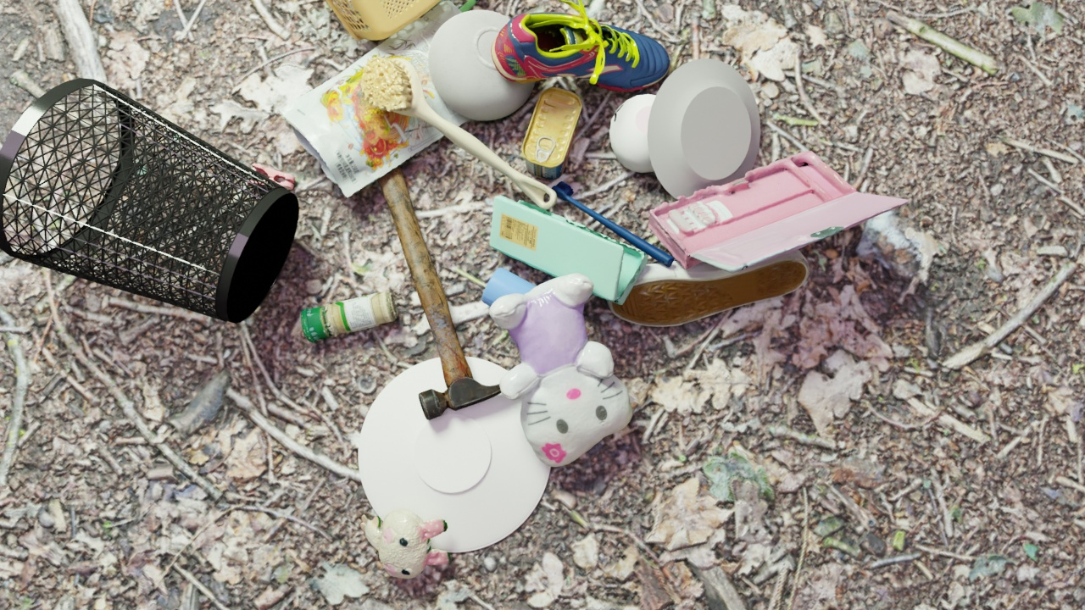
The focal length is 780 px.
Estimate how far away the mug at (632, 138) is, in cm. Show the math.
Edges: (639, 94), (637, 172)
Physical size ≈ 9.5 cm
Size in pixels = √((639 - 637)² + (172 - 94)²) = 78 px
Depth = focal length · physical size / size in pixels = 780 · 9.5 / 78 = 95.0 cm
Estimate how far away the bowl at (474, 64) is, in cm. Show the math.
Edges: (457, 14), (497, 119)
Physical size ≈ 13.7 cm
Size in pixels = √((497 - 457)² + (119 - 14)²) = 112 px
Depth = focal length · physical size / size in pixels = 780 · 13.7 / 112 = 95.4 cm
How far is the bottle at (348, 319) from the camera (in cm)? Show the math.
Edges: (301, 327), (394, 305)
Physical size ≈ 11.4 cm
Size in pixels = √((394 - 301)² + (327 - 305)²) = 96 px
Depth = focal length · physical size / size in pixels = 780 · 11.4 / 96 = 92.6 cm
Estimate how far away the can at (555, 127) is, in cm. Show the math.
Edges: (563, 89), (537, 178)
Physical size ≈ 11.3 cm
Size in pixels = √((563 - 537)² + (178 - 89)²) = 93 px
Depth = focal length · physical size / size in pixels = 780 · 11.3 / 93 = 94.8 cm
